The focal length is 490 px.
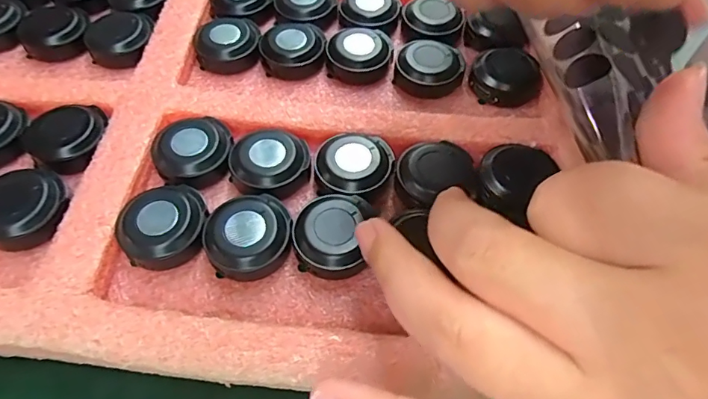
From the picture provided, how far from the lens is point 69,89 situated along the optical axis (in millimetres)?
204

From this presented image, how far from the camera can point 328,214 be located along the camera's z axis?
0.173 m

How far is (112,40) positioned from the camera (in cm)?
22.1

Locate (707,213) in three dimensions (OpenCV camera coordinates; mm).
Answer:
(72, 3, 100)

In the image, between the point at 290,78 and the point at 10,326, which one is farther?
the point at 290,78

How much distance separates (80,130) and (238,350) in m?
0.111

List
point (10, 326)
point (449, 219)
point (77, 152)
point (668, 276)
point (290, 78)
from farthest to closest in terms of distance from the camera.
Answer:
point (290, 78) → point (77, 152) → point (10, 326) → point (449, 219) → point (668, 276)

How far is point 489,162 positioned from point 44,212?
0.538 ft

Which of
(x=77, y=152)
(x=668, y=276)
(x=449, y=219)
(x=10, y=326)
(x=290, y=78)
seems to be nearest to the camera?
(x=668, y=276)

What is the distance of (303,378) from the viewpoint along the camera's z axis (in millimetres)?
142

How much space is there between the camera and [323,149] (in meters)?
0.193

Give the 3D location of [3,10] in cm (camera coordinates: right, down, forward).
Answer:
(-16.3, -8.7, 22.7)

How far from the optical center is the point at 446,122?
19.9cm

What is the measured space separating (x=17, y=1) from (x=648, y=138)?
276mm

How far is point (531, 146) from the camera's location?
195mm

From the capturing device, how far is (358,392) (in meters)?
0.118

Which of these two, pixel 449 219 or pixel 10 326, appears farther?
pixel 10 326

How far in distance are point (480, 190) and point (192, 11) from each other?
16.1 cm

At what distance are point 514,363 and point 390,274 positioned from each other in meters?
0.040

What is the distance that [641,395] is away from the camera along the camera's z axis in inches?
3.80

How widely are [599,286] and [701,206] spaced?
2.7 centimetres

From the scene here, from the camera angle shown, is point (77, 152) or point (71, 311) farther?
point (77, 152)

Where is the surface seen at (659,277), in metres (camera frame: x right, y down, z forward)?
(0.060, 0.015, 0.097)
